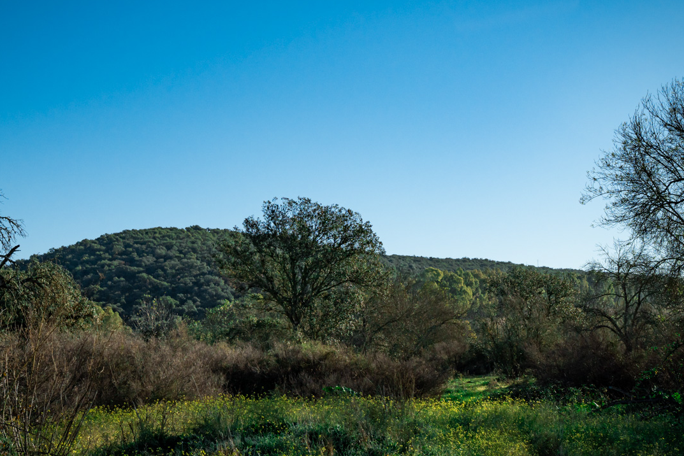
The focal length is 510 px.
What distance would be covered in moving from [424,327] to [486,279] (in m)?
17.7

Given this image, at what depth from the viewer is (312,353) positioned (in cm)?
1854

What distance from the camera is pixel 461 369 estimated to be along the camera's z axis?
3085 centimetres

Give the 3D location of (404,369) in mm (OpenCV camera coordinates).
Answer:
(1943, 4539, 16794)

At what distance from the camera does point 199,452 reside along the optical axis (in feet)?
28.4

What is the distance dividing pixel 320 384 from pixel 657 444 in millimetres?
9160

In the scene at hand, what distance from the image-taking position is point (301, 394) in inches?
646

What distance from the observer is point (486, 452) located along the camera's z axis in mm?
9006

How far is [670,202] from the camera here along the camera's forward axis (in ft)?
41.2

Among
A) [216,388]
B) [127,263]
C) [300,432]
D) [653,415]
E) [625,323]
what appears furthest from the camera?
[127,263]

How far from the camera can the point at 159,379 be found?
1572 centimetres

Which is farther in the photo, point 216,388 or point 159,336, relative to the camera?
point 159,336

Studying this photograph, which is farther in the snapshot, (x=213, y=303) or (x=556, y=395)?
(x=213, y=303)

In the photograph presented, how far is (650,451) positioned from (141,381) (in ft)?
43.4

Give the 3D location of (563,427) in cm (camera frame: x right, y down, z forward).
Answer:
(436, 398, 1079)

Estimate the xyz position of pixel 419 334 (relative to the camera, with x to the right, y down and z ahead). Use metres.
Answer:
(4.58, 6.51, 31.90)

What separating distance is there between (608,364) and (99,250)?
40.9 meters

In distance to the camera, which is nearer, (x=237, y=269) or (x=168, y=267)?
(x=237, y=269)

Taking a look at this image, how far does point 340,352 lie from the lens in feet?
62.0

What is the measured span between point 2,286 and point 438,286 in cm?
3270

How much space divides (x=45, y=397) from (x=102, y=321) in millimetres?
13473

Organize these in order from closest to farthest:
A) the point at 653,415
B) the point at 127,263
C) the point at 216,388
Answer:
the point at 653,415 → the point at 216,388 → the point at 127,263

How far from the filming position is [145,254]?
44694 mm
